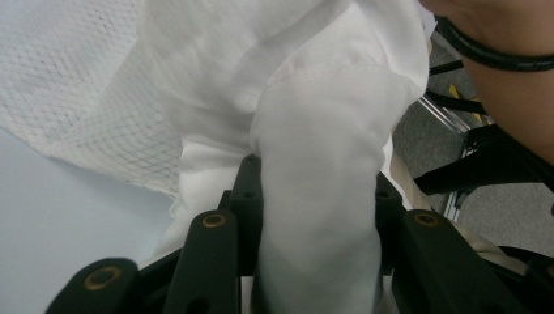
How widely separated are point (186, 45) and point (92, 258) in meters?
0.179

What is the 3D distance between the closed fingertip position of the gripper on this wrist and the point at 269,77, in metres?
0.035

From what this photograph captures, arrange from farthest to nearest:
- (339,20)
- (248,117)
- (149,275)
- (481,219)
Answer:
(481,219) → (248,117) → (339,20) → (149,275)

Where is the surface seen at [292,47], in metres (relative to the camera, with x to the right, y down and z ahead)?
(0.005, -0.036, 0.094)

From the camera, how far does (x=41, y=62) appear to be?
0.206 metres

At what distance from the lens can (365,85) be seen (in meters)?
0.083

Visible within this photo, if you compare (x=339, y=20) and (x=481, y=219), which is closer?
(x=339, y=20)

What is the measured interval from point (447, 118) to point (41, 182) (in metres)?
1.686

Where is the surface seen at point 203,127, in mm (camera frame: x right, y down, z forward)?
(-32, -13, 122)

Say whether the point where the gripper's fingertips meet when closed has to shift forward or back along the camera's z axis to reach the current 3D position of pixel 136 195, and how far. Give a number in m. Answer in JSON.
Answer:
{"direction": "forward", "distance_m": 0.105}

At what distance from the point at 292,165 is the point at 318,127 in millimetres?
13

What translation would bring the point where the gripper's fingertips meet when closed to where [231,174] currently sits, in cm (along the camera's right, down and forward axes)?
(-3.0, 0.6, 1.5)

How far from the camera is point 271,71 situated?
9.7cm

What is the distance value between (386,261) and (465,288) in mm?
28

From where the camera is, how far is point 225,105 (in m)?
0.109

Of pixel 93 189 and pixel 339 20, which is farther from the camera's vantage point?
pixel 93 189

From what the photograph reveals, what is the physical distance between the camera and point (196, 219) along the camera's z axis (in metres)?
0.071

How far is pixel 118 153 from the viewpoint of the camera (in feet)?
0.674

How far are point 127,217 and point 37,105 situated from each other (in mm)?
102

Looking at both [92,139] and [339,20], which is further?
[92,139]

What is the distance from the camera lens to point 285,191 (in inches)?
3.07

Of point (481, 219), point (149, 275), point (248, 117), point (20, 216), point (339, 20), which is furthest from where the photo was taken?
point (481, 219)

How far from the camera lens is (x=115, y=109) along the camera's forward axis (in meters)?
0.212

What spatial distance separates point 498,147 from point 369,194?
19.19 inches

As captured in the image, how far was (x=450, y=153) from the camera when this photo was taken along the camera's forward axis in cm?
144.3

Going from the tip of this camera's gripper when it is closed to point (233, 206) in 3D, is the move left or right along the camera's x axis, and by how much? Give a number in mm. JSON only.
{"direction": "left", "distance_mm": 22}

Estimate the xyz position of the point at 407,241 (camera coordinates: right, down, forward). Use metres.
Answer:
(0.031, 0.020, 0.067)
